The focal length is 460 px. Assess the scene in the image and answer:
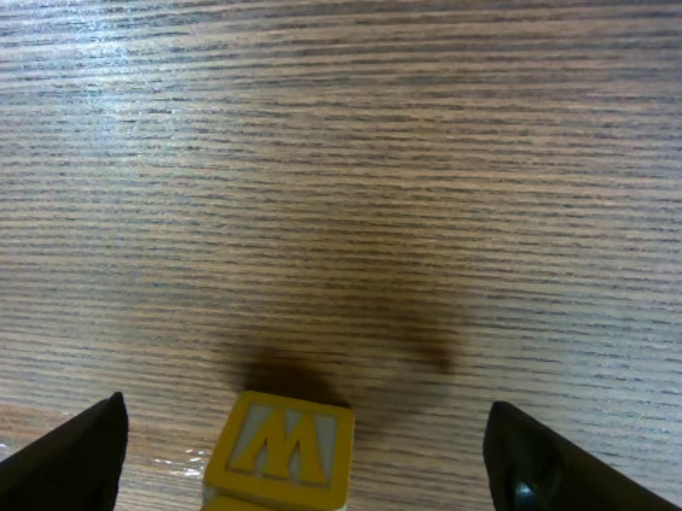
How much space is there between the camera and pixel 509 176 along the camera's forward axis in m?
0.092

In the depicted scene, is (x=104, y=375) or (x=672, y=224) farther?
(x=104, y=375)

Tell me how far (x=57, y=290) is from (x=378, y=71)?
9.5 cm

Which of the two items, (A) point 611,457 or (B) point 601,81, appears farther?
(A) point 611,457

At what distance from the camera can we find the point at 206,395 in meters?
0.121

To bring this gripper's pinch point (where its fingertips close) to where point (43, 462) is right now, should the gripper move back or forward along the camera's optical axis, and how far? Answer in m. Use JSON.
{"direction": "back", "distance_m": 0.031}

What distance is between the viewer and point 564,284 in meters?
0.099

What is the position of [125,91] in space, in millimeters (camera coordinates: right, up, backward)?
(-45, 34, -93)

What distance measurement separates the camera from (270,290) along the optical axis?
107mm

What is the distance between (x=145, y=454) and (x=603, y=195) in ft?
0.446

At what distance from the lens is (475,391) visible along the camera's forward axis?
11.2cm

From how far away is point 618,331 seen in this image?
102mm

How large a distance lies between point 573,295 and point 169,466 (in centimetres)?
11.8

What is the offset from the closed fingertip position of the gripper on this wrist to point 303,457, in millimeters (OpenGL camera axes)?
(-1, -10, -6)

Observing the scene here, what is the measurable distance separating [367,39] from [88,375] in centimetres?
11.2

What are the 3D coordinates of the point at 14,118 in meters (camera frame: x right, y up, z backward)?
(-0.073, 0.031, -0.097)

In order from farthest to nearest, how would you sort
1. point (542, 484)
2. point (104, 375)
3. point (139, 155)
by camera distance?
point (104, 375) → point (139, 155) → point (542, 484)

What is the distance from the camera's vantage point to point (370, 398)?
0.116m

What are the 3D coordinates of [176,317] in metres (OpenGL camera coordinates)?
(-0.041, -0.015, -0.113)

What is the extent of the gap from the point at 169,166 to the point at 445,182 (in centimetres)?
5.8

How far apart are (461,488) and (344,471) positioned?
43 mm

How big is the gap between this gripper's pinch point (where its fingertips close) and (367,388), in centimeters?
2.4

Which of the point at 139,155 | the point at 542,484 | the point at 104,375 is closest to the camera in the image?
the point at 542,484

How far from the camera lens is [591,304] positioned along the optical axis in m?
0.100

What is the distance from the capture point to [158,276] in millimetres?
109

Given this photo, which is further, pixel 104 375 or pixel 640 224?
pixel 104 375

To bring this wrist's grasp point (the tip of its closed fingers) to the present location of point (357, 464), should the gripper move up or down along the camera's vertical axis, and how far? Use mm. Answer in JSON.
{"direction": "down", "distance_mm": 22}
